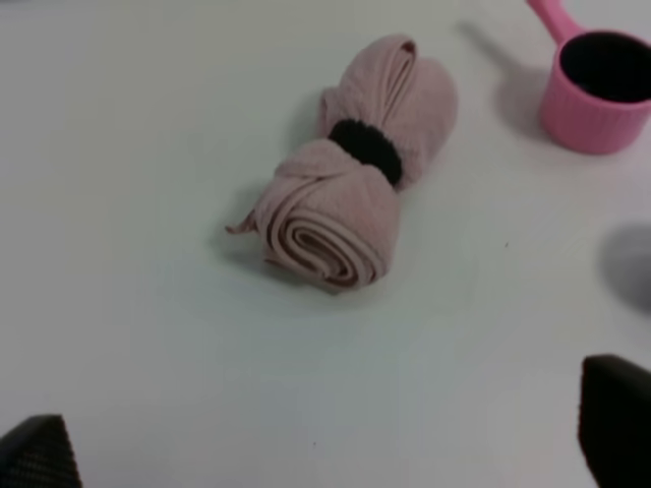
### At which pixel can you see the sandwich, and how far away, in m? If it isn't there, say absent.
absent

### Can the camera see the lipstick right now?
no

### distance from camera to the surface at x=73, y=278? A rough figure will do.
0.45 m

